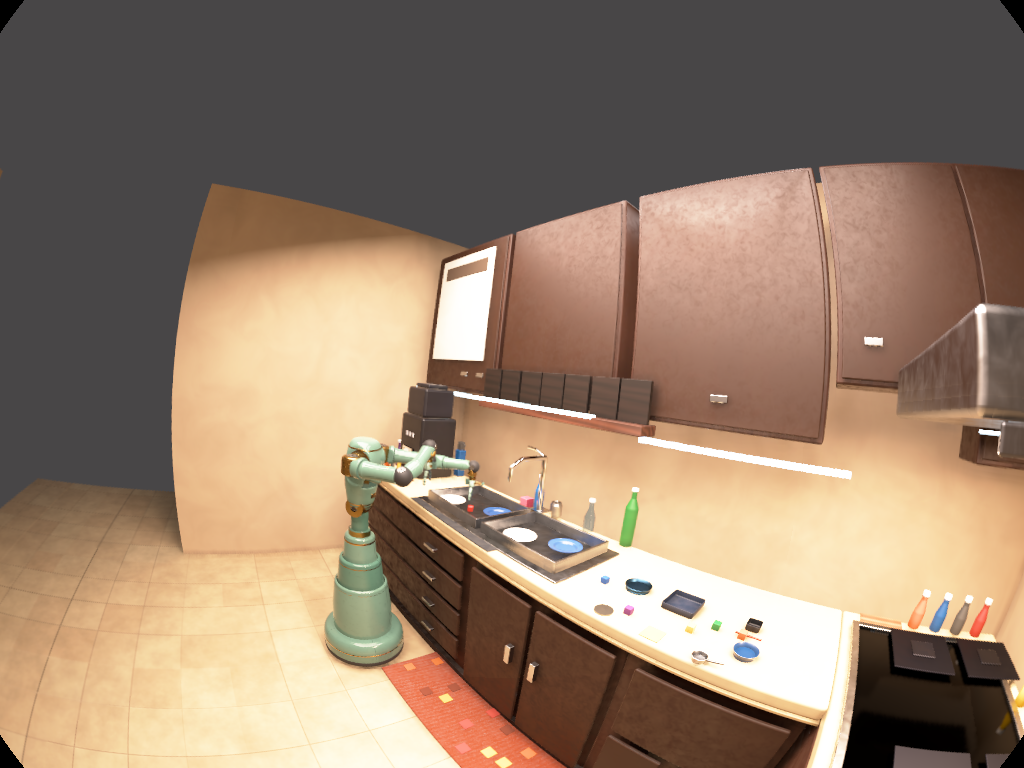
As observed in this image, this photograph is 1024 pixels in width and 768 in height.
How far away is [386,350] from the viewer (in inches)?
123.68

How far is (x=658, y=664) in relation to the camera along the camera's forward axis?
839 mm

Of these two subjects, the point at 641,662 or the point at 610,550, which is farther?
the point at 610,550

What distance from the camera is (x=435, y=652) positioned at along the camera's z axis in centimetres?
179.3

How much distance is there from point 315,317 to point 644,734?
3.258 m

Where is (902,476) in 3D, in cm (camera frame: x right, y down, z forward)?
(185.1, 43.8, 103.5)

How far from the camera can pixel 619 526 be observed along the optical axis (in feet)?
7.494

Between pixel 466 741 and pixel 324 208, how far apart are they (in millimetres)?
3688

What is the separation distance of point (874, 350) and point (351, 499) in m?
2.328

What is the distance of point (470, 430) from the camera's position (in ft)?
11.883

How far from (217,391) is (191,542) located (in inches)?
50.31

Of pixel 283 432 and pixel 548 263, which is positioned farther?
pixel 283 432

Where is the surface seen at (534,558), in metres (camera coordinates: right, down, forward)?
(0.091, 0.708, 1.404)

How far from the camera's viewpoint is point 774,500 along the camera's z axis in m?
1.560

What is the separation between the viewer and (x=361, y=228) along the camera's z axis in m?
2.864

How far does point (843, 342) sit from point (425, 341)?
10.315 feet

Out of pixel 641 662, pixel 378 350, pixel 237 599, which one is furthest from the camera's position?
pixel 378 350

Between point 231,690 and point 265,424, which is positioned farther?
point 265,424

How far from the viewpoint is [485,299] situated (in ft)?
8.555

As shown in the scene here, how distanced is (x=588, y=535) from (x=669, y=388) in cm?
77.5

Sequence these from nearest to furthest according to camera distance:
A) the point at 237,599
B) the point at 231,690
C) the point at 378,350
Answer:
the point at 231,690 < the point at 237,599 < the point at 378,350

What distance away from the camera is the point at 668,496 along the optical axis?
205.0 cm

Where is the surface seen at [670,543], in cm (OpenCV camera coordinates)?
(96.2, 96.9, 199.2)
